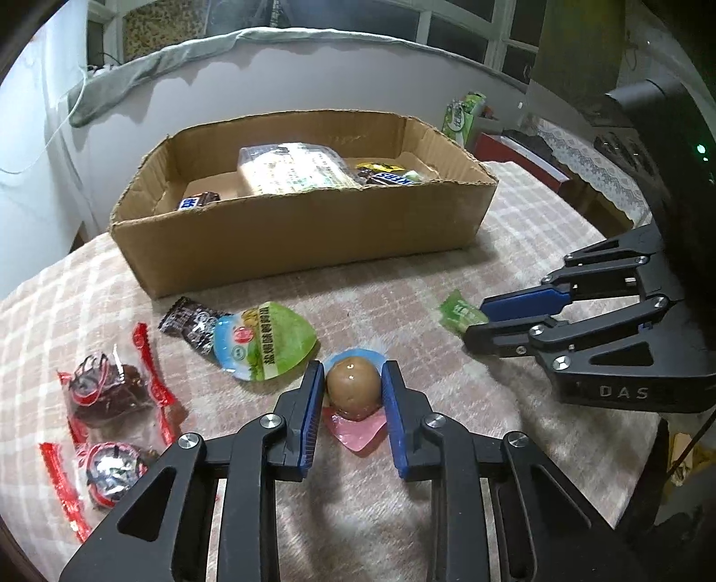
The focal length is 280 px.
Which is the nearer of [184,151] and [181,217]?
[181,217]

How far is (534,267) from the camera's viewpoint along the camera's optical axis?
0.21m

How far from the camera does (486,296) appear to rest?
180 mm

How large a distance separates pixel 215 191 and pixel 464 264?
0.761 ft

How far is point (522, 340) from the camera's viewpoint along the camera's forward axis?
0.369 feet

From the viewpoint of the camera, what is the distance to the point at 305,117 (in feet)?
0.77

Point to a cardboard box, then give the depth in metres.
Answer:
(304, 233), 0.148 metres

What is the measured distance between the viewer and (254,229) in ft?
0.44

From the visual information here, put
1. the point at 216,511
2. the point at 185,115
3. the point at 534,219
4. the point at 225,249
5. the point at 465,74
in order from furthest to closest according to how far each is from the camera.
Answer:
the point at 465,74 > the point at 185,115 > the point at 534,219 > the point at 225,249 > the point at 216,511

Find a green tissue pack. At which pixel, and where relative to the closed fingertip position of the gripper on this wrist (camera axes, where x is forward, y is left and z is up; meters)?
(463, 114), offset (0.551, -0.351, 0.615)

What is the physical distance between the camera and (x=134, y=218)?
13.4 cm

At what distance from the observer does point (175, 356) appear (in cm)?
13.0

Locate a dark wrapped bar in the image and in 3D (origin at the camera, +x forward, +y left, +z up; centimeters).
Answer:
(190, 322), at (13.4, 9.0, -1.4)

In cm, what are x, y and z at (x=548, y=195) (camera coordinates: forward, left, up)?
(32.2, -30.0, 15.6)

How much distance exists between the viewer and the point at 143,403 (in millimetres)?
102

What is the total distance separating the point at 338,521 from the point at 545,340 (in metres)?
0.12

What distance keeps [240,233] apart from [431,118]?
2.829 ft

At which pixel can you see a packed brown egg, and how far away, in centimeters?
[352, 389], 11.2 centimeters

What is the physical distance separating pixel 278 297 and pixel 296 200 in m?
0.06

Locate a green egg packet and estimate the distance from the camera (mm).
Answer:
(269, 342), 126 mm

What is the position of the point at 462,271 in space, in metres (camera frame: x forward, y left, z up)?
(0.193, -0.082, 0.020)

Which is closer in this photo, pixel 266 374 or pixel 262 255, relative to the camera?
pixel 266 374
